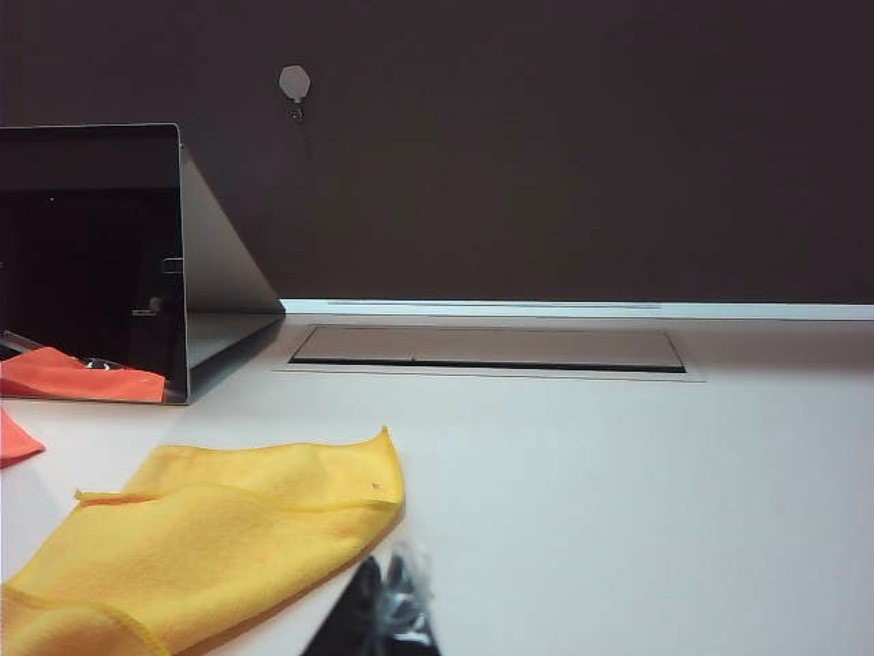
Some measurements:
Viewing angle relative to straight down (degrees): 68
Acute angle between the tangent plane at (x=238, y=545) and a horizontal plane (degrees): 21
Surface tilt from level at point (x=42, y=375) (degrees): 70
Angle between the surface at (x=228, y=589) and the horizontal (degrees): 9
